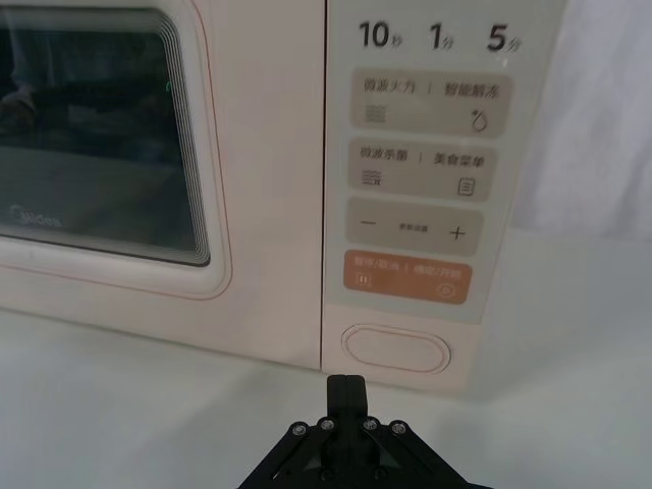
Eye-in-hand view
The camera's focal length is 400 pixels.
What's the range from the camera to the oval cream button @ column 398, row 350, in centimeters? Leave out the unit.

21.3

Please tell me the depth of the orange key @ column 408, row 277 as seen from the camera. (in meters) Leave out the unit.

0.189

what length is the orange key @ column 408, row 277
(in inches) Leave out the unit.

2.3

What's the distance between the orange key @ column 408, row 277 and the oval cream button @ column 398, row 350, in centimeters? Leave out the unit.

4.7

